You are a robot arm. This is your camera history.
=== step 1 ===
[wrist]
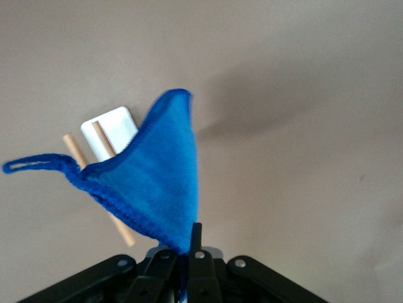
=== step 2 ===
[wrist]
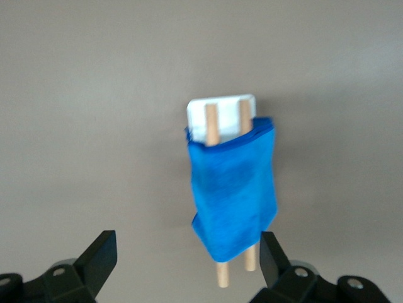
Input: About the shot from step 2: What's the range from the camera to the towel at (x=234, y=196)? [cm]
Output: Roughly 29.4 cm
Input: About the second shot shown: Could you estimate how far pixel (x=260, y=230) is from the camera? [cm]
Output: Roughly 32.9 cm
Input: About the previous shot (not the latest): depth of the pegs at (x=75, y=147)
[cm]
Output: Roughly 40.7 cm
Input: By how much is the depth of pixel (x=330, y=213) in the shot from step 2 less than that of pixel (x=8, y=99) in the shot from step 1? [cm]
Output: 7.4 cm
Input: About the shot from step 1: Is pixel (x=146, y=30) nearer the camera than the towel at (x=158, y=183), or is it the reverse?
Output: The towel at (x=158, y=183)
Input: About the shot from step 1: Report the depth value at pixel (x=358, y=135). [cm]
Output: Roughly 54.9 cm
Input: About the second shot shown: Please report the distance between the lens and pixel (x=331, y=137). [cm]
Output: Roughly 40.2 cm
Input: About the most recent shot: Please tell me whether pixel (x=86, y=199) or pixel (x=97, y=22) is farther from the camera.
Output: Pixel (x=86, y=199)
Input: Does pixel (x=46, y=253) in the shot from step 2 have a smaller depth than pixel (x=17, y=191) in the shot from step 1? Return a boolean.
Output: True
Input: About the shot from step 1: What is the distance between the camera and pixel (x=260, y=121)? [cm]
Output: Roughly 53.3 cm
